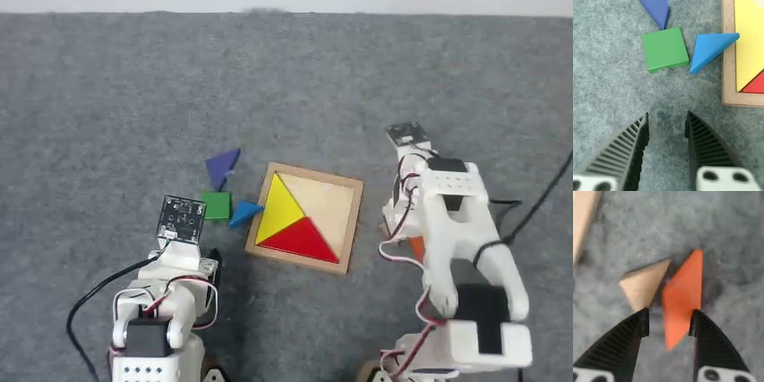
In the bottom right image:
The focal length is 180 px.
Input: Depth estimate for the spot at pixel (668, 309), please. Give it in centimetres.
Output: 11.7 cm
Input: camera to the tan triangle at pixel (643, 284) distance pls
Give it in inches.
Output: 4.5 in
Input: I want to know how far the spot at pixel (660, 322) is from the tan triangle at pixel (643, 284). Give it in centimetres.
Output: 3.6 cm
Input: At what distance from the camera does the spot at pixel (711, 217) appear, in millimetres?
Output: 104 mm
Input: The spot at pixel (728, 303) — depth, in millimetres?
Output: 127 mm
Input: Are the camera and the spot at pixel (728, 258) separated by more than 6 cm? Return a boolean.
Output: true
